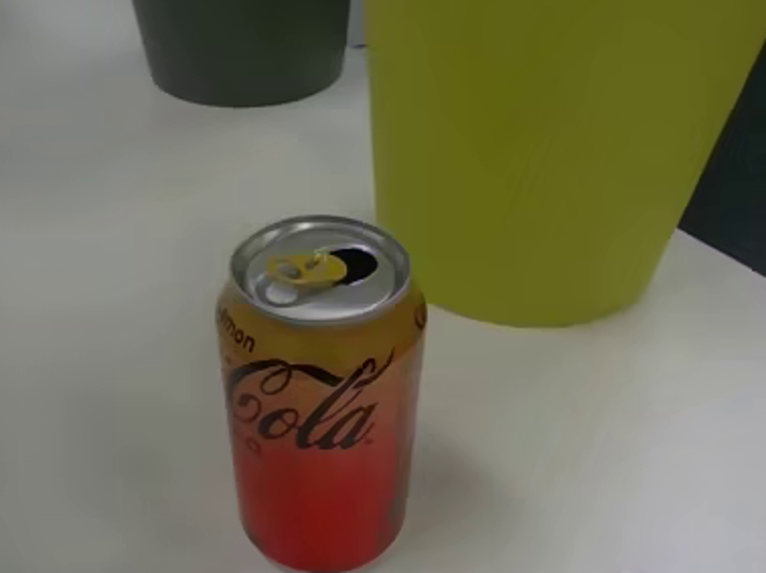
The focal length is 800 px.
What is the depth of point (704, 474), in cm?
34.2
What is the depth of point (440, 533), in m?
0.322
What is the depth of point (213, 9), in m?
0.552
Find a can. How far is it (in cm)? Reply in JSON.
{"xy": [321, 349], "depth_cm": 22.5}
